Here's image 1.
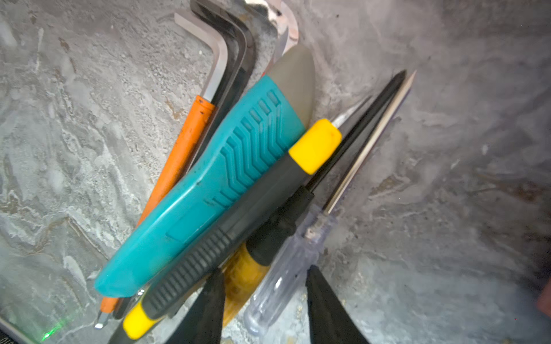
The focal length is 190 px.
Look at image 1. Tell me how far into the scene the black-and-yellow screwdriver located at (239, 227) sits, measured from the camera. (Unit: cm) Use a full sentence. The black-and-yellow screwdriver located at (239, 227) sits 9 centimeters from the camera.
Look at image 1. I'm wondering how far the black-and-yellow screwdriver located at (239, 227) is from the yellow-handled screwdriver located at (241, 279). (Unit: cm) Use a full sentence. The direct distance between the yellow-handled screwdriver located at (241, 279) and the black-and-yellow screwdriver located at (239, 227) works out to 3 centimeters.
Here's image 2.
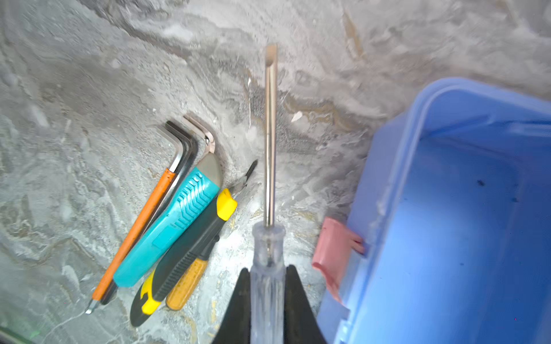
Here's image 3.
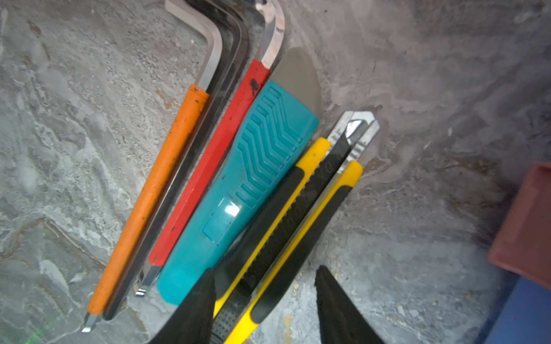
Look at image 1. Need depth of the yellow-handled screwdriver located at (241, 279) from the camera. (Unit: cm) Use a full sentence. In camera coordinates, the yellow-handled screwdriver located at (241, 279) has a depth of 10 centimeters.
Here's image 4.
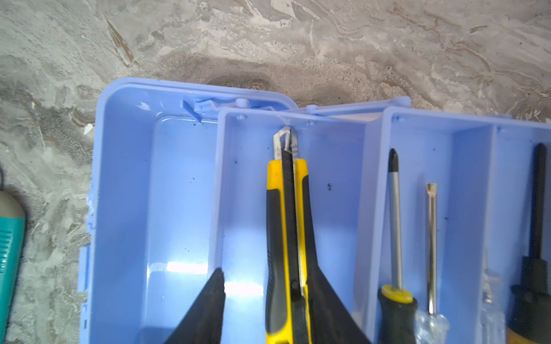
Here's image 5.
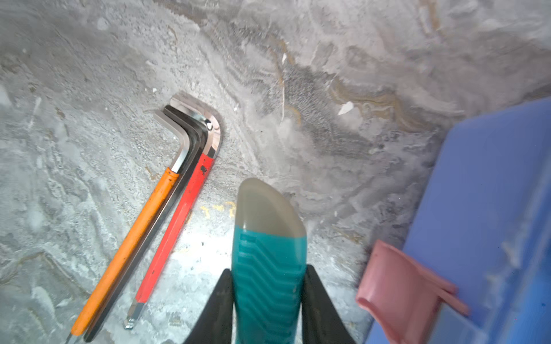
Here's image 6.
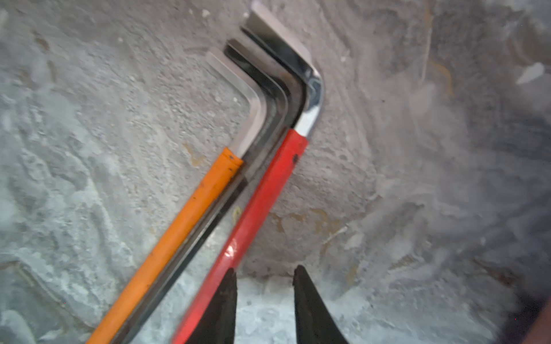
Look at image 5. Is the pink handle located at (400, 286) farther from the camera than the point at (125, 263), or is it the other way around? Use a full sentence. Seen from the camera, of the pink handle located at (400, 286) and the point at (125, 263) the further one is the point at (125, 263).
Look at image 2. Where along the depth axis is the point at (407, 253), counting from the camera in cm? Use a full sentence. The point at (407, 253) has a depth from the camera of 19 centimeters.
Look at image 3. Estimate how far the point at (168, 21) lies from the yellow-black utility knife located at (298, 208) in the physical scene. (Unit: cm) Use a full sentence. A string stretched from the yellow-black utility knife located at (298, 208) to the point at (168, 21) would measure 12 centimeters.
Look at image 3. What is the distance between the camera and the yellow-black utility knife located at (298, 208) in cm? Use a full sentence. The range from the camera to the yellow-black utility knife located at (298, 208) is 10 centimeters.
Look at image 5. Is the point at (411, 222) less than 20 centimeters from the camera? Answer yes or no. Yes.
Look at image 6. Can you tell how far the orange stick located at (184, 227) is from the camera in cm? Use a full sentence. The estimated depth of the orange stick located at (184, 227) from the camera is 10 centimeters.
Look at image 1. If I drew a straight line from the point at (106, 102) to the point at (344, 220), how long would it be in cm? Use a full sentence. Taking depth into account, the point at (106, 102) and the point at (344, 220) are 17 centimeters apart.
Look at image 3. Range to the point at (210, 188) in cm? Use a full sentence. The point at (210, 188) appears at a camera distance of 11 centimeters.
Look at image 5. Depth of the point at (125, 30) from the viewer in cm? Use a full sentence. The distance between the camera and the point at (125, 30) comes out to 16 centimeters.
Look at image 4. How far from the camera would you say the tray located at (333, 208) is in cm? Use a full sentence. The distance between the camera and the tray located at (333, 208) comes out to 14 centimeters.
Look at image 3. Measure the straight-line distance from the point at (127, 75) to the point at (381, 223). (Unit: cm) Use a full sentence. The straight-line distance between the point at (127, 75) and the point at (381, 223) is 17 centimeters.
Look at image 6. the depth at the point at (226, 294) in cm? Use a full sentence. In camera coordinates, the point at (226, 294) has a depth of 7 centimeters.
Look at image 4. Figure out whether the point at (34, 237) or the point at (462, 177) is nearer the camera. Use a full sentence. In the comparison between the point at (462, 177) and the point at (34, 237), the closer to the camera is the point at (462, 177).
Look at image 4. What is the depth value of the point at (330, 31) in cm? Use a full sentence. Along the camera's viewing axis, the point at (330, 31) is 22 centimeters out.
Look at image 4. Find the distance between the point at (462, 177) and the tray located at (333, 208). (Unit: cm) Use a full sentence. Measured in 3D, the distance from the point at (462, 177) to the tray located at (333, 208) is 7 centimeters.
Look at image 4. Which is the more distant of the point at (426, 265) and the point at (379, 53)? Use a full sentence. Of the point at (426, 265) and the point at (379, 53), the one farther from the camera is the point at (379, 53).
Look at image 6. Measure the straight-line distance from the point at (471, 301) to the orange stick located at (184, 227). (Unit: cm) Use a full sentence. Going straight from the point at (471, 301) to the orange stick located at (184, 227) covers 16 centimeters.
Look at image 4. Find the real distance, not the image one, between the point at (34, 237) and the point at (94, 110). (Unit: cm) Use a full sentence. distance from the point at (34, 237) to the point at (94, 110) is roughly 15 centimeters
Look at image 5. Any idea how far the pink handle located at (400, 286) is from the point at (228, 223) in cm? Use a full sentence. The vector from the pink handle located at (400, 286) to the point at (228, 223) has a length of 13 centimeters.
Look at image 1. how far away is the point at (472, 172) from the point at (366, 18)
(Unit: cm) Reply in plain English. Straight-line distance, the point at (366, 18) to the point at (472, 172): 8 centimeters.
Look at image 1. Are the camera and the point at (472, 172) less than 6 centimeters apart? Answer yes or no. No.
